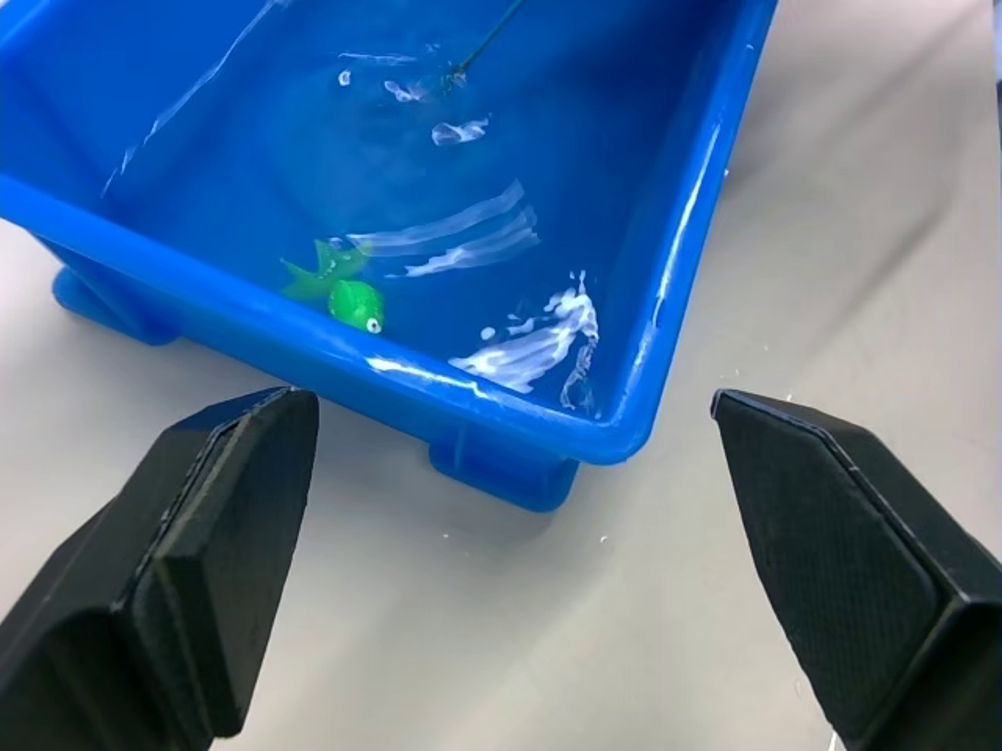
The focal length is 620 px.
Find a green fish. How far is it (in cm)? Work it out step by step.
Pixel: (348, 293)
Edges: (330, 292), (382, 314)
Size in pixels = sqrt((382 - 330)^2 + (314 - 292)^2) = 56 px
True size ≈ 1.9 cm
Depth = focal length * true size / size in pixels = 620 * 1.9 / 56 = 21.0 cm
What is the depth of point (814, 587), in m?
0.07
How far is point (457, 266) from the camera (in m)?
0.21
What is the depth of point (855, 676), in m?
0.07
